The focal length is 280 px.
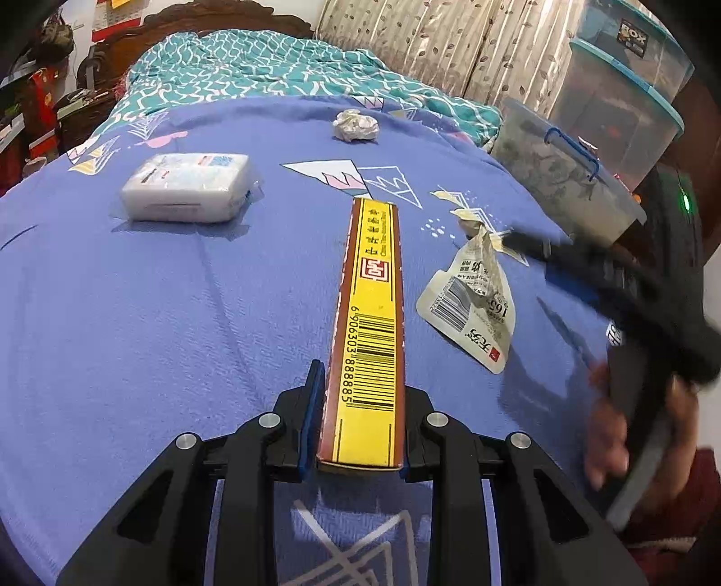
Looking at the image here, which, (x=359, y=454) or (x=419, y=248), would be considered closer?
(x=359, y=454)

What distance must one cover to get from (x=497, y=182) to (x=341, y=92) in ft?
1.678

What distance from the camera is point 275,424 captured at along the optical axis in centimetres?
7.3

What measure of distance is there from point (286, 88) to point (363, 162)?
50.9 cm

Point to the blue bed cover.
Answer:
[157,316]

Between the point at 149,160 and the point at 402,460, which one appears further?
the point at 149,160

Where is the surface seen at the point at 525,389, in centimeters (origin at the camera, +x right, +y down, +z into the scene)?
(12.4, 6.2, 16.4)

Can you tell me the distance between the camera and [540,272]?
268 mm

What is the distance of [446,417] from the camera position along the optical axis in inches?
3.02

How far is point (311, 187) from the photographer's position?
0.244m

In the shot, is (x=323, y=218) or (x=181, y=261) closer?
(x=181, y=261)

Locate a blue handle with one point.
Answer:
(574, 145)

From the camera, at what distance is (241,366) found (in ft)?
0.415

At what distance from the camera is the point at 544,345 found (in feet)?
0.643

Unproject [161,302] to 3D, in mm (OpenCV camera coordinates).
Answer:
(-112, 0, 132)

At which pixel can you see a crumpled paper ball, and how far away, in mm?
(355,125), 346 mm

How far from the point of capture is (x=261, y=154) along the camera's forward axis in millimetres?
269

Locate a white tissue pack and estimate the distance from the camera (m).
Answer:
(187, 187), 0.152 m

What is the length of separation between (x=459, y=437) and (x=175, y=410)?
0.119 m

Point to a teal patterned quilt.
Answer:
(271,68)

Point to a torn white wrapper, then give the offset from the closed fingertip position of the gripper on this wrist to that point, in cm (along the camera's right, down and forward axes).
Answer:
(473,307), offset (8.6, -3.2, 5.3)

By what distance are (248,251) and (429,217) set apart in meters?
0.179

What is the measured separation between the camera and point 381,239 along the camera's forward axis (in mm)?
120
